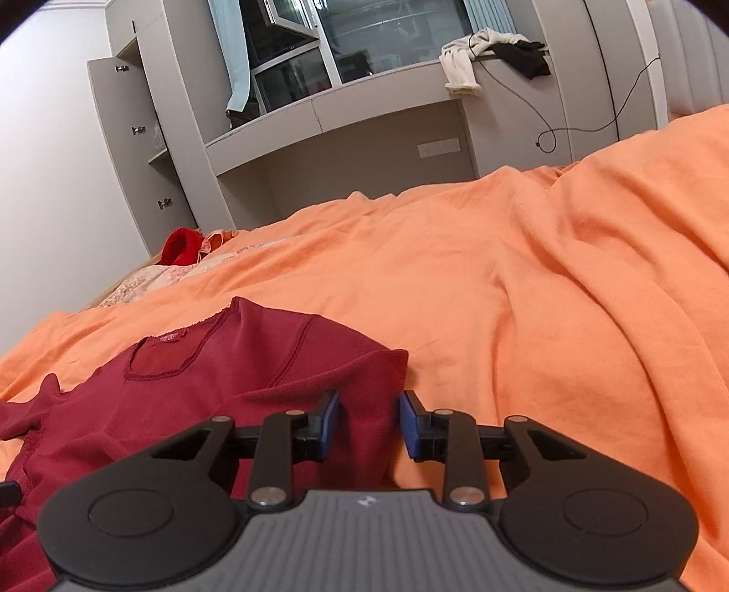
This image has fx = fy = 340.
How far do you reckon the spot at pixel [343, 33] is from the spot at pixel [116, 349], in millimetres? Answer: Around 2421 mm
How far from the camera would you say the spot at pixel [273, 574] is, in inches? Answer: Around 1.6 in
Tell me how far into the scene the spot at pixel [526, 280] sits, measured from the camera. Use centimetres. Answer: Around 19.4 cm
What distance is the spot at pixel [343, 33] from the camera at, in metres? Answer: Around 1.730 m
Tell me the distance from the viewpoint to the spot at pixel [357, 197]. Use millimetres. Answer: Around 1044 mm
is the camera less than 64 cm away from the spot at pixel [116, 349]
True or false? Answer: True
